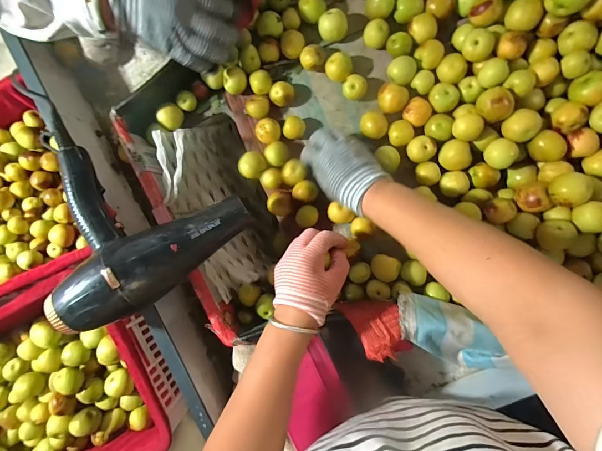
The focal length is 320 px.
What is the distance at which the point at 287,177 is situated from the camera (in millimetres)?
463

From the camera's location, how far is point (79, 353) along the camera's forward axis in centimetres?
56.8

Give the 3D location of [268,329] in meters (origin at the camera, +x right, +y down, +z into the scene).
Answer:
(-0.038, 0.121, 0.368)

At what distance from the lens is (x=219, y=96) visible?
50.1 cm

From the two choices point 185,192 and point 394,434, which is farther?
point 185,192

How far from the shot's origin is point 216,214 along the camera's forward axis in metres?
0.390

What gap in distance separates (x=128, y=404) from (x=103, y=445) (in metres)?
0.100

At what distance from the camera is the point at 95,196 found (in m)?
0.395

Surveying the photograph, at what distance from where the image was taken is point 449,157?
434 mm

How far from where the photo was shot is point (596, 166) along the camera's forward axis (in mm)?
385

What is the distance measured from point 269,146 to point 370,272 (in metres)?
0.236

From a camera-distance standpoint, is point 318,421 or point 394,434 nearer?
point 394,434

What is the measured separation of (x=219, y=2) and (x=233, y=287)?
378 mm

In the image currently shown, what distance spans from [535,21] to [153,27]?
1.514ft

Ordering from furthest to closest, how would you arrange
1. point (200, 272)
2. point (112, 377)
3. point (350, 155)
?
1. point (112, 377)
2. point (200, 272)
3. point (350, 155)

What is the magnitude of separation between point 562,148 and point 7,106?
890 mm

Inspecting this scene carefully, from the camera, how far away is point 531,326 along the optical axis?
24.7cm

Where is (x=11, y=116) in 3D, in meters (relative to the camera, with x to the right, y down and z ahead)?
(-0.553, -0.208, 0.607)

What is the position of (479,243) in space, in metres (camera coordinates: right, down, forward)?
(0.160, 0.016, 0.283)

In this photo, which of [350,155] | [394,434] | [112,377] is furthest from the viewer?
[112,377]

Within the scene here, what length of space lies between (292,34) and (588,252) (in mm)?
475

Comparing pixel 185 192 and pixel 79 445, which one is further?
pixel 79 445

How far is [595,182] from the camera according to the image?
1.181 feet
